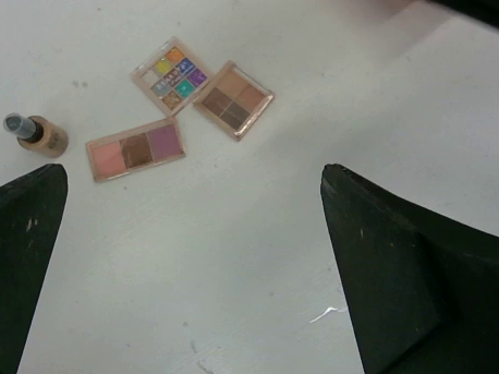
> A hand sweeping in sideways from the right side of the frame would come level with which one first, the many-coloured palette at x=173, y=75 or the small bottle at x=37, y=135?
the many-coloured palette
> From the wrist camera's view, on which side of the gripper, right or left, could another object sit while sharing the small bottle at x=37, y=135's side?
left
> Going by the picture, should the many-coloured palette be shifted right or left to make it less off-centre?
right
